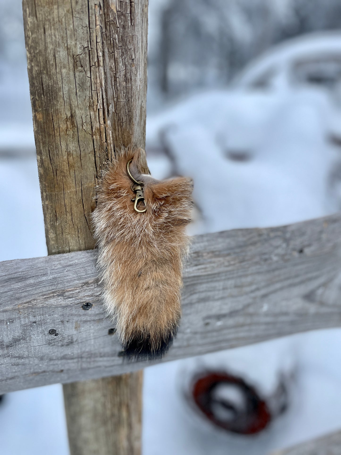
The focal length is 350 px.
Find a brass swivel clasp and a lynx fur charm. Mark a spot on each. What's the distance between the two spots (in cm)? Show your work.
Brass swivel clasp: at (137, 191), depth ≈ 34.1 cm
Lynx fur charm: at (142, 253), depth ≈ 34.3 cm
Offset in the image plane ≈ 6.0 cm
Depth offset = 34.3 − 34.1 = 0.2 cm
Total distance = √(offset in the image plane² + depth offset²) = √(6.0² + 0.2²) = 6.0 cm
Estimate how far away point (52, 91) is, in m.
0.297
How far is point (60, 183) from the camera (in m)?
0.333
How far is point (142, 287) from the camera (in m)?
0.346
